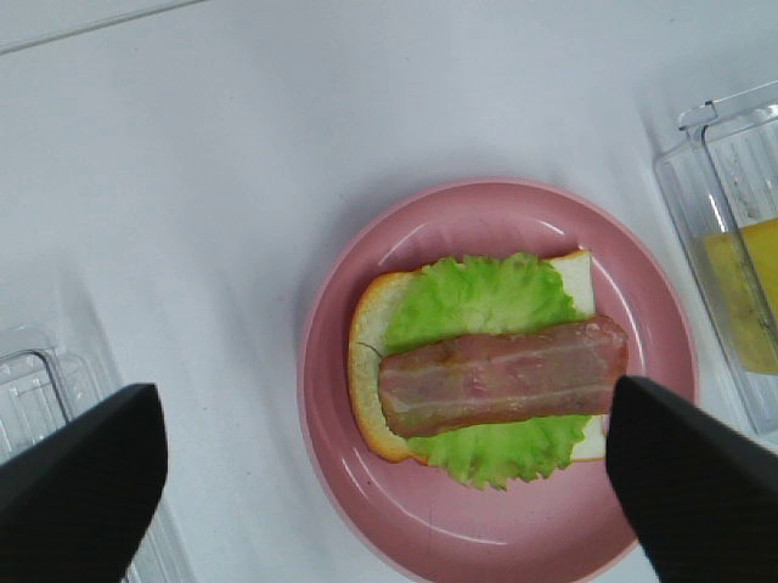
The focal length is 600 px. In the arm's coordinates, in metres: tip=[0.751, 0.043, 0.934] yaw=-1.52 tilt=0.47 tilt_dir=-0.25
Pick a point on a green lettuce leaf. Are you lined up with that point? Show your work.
Green lettuce leaf: pixel (479, 294)
Going straight down, the gripper lands at: (324, 357)
Gap right in the picture ≈ 0.078 m
Gap up in the picture ≈ 0.032 m
Picture right, in the arm's axes = (cos(yaw), sin(yaw)) = (cos(-1.52), sin(-1.52)) = (0.051, -0.999)
Picture up, in the arm's axes = (-sin(yaw), cos(yaw)) = (0.999, 0.051)
Move = gap right * picture right + gap up * picture up = 0.078 * (0.051, -0.999) + 0.032 * (0.999, 0.051) = (0.036, -0.076) m
Goal = tip + move = (0.751, 0.043) + (0.036, -0.076) = (0.787, -0.033) m
Length of the move = sqrt(0.036^2 + (-0.076)^2) = 0.084 m
Lined up (within 0.02 m)? 0.084 >= 0.02, so no
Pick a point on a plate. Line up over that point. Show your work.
Plate: pixel (554, 528)
Going straight down, the gripper lands at: (324, 357)
Gap right in the picture ≈ 0.123 m
Gap up in the picture ≈ -0.088 m
Picture right, in the arm's axes = (cos(yaw), sin(yaw)) = (cos(-1.52), sin(-1.52)) = (0.051, -0.999)
Picture up, in the arm's axes = (-sin(yaw), cos(yaw)) = (0.999, 0.051)
Move = gap right * picture right + gap up * picture up = 0.123 * (0.051, -0.999) + (-0.088) * (0.999, 0.051) = (-0.082, -0.127) m
Goal = tip + move = (0.751, 0.043) + (-0.082, -0.127) = (0.669, -0.084) m
Length of the move = sqrt((-0.082)^2 + (-0.127)^2) = 0.151 m
Lined up before the move (within 0.02 m)? 0.151 >= 0.02, so no
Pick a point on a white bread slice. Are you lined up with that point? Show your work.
White bread slice: pixel (384, 292)
Going straight down, the gripper lands at: (324, 357)
Gap right in the picture ≈ 0.029 m
Gap up in the picture ≈ 0.033 m
Picture right, in the arm's axes = (cos(yaw), sin(yaw)) = (cos(-1.52), sin(-1.52)) = (0.051, -0.999)
Picture up, in the arm's axes = (-sin(yaw), cos(yaw)) = (0.999, 0.051)
Move = gap right * picture right + gap up * picture up = 0.029 * (0.051, -0.999) + 0.033 * (0.999, 0.051) = (0.034, -0.027) m
Goal = tip + move = (0.751, 0.043) + (0.034, -0.027) = (0.785, 0.016) m
Length of the move = sqrt(0.034^2 + (-0.027)^2) = 0.043 m
Lined up (within 0.02 m)? 0.043 >= 0.02, so no
